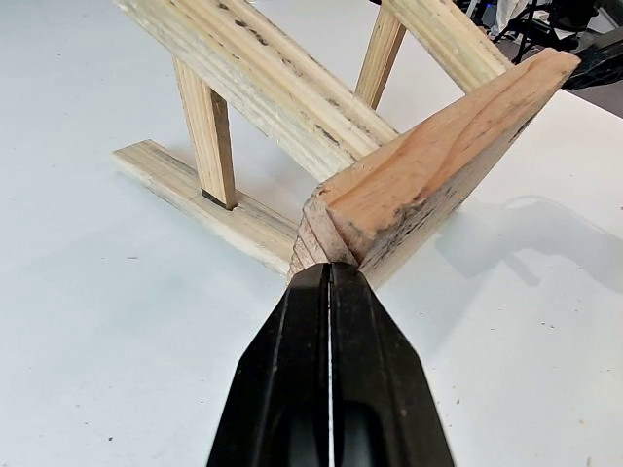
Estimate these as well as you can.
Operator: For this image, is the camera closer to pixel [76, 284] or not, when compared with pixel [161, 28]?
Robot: no
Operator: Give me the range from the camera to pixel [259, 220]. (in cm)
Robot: about 22.5 cm
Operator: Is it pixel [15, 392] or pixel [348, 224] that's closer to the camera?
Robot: pixel [348, 224]
